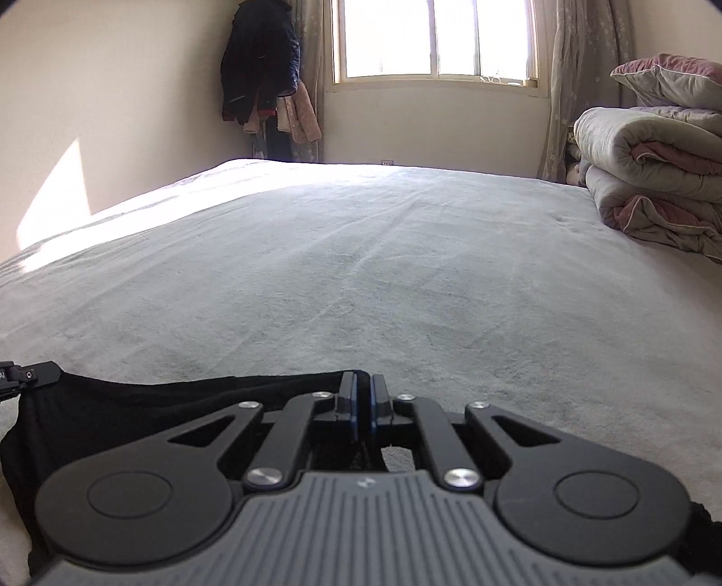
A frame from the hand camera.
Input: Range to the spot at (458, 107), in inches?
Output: 71.2 in.
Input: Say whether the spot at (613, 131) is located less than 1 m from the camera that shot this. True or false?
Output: True.
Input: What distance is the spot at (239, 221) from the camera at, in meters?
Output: 0.580 m.
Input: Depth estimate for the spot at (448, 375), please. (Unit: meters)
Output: 0.223 m.
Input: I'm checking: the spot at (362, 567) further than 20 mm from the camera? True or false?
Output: True.
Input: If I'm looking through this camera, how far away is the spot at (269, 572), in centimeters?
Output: 3.4 cm.
